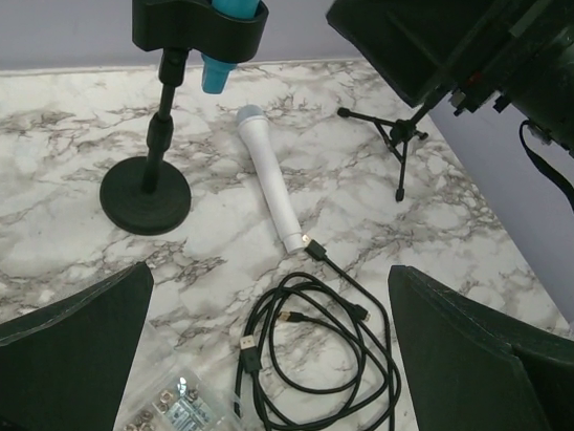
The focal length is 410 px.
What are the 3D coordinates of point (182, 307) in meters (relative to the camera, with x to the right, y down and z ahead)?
(-0.121, 0.107, 0.475)

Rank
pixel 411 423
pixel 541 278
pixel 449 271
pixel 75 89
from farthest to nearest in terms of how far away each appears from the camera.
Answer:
pixel 541 278 > pixel 449 271 > pixel 75 89 > pixel 411 423

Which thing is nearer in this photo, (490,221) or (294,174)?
(294,174)

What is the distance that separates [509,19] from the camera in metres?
0.191

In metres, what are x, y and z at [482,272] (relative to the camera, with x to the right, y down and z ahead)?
(0.338, 0.098, 0.702)

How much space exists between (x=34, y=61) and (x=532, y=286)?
875mm

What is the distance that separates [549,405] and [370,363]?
50.6 centimetres

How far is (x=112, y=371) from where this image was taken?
0.374ft

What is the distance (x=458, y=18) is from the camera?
20.5 cm

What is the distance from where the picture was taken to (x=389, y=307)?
1.929 ft

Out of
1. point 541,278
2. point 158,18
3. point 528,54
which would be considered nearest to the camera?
point 528,54

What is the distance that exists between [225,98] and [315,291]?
0.340 metres

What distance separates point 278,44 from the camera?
28.95 inches

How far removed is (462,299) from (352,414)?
44.1 centimetres

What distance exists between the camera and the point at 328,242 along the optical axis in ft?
1.976

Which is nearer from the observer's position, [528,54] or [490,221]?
[528,54]

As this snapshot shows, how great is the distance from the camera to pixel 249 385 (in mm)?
457

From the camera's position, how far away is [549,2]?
0.193m

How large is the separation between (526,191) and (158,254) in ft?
2.218

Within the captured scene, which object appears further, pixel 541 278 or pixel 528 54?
pixel 541 278

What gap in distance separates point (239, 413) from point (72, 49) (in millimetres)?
516

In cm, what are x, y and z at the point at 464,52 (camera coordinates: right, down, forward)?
(8.7, -7.9, 20.0)

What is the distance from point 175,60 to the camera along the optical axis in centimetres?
33.7
